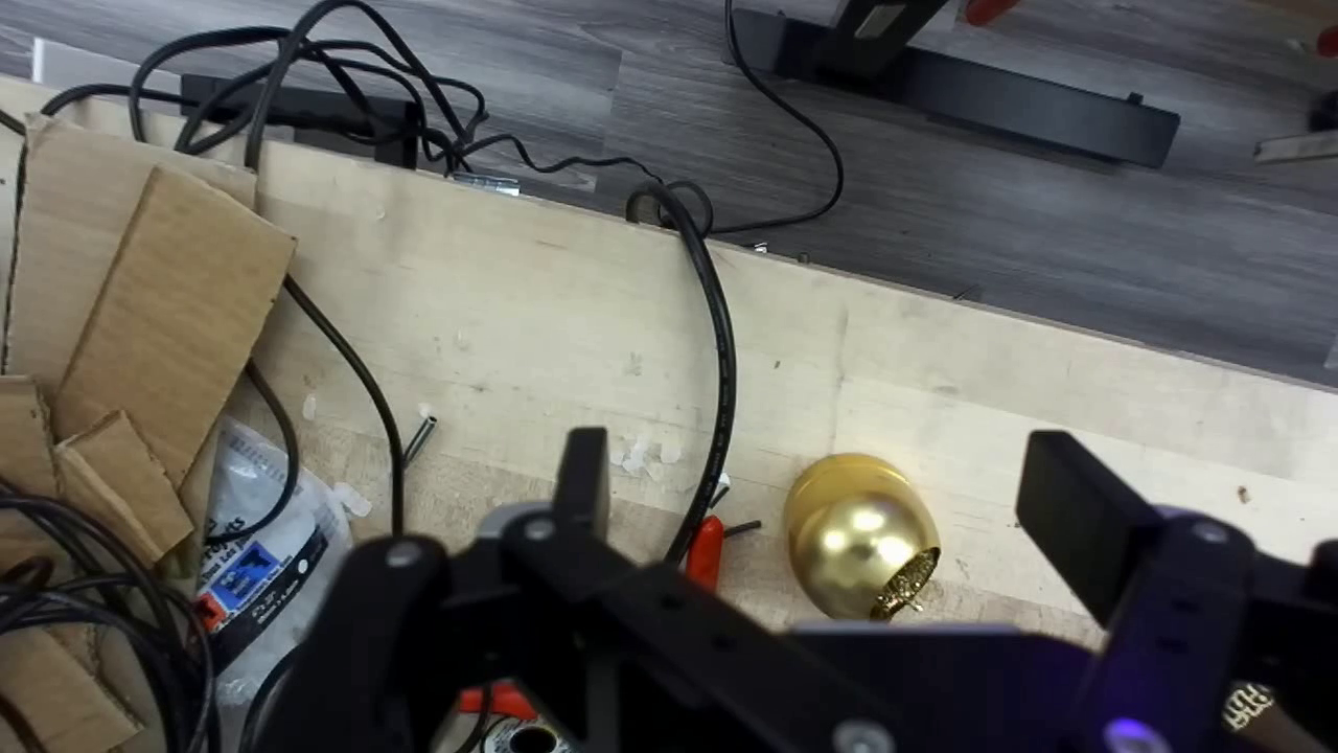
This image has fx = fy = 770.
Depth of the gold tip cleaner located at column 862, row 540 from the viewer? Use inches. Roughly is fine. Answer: About 13 in.
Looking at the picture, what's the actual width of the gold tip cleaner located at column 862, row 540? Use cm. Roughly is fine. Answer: I'd put it at 6 cm.
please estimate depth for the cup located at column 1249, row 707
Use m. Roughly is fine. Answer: Approximately 0.35 m.
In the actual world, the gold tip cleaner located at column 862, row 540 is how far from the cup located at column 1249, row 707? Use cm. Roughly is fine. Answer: Best guess: 21 cm.
